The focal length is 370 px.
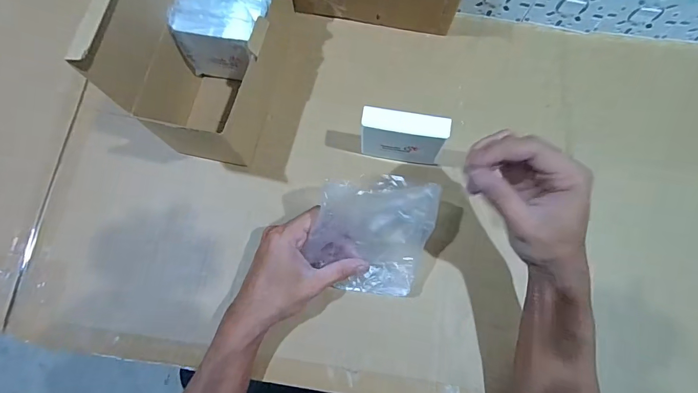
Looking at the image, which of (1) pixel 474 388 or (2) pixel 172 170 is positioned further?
(2) pixel 172 170

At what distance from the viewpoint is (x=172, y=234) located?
43.1 cm

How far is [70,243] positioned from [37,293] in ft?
0.195

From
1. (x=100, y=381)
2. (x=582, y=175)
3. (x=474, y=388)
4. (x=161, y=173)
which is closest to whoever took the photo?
(x=582, y=175)

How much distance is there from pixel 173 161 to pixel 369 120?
0.246 metres

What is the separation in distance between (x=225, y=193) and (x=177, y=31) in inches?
6.95

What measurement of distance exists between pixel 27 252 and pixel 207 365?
0.255 m

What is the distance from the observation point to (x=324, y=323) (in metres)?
0.400

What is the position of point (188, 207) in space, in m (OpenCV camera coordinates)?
(-0.188, 0.013, 0.437)

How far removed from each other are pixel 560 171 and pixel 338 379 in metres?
0.287

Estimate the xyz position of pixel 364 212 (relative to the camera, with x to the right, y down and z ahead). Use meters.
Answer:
(0.015, 0.016, 0.364)

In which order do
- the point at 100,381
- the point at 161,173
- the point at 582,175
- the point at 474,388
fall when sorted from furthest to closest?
the point at 100,381 > the point at 161,173 > the point at 474,388 > the point at 582,175

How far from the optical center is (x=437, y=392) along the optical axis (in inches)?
14.97

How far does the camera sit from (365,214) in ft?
1.193

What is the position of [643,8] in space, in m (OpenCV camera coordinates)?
(0.345, -0.220, 0.436)

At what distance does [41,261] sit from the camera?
16.28 inches

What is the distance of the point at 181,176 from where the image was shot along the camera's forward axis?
441 mm

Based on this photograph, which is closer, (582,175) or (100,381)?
(582,175)

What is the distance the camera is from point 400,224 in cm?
36.1

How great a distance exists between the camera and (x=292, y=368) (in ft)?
1.263

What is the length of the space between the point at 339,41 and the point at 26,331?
0.479m

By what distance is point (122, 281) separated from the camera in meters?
0.416
